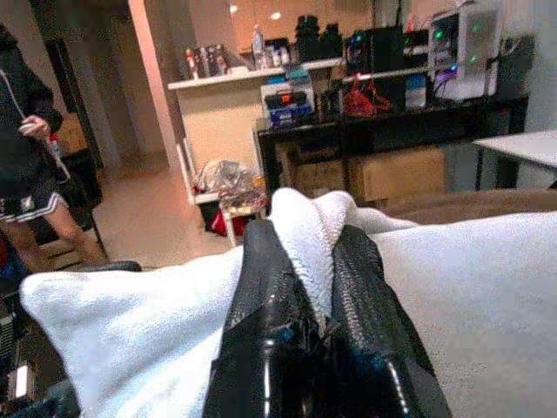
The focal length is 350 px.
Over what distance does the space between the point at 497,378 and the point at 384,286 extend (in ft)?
0.153

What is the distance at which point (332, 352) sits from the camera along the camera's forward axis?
2.41 inches

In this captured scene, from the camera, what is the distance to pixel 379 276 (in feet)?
0.228

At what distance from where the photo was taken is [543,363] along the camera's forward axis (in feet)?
0.287

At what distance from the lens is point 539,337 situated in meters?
0.090

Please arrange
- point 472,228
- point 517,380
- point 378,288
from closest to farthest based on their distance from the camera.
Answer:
point 378,288 → point 517,380 → point 472,228

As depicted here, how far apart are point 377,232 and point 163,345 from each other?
69 millimetres

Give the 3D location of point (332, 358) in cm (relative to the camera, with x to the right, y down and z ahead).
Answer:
(0.9, 2.6, 6.1)

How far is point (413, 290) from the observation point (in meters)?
0.093

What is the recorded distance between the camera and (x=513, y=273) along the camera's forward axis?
0.097 metres

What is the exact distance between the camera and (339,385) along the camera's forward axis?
59 mm

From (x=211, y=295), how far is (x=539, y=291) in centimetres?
8.8

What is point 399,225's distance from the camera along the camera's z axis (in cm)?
11.6

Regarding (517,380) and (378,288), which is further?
(517,380)

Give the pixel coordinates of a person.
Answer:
(31, 165)

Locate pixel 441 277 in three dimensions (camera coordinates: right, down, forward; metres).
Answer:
(0.045, 0.020, 0.097)

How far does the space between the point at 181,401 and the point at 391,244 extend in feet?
0.231

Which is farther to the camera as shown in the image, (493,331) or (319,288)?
(493,331)
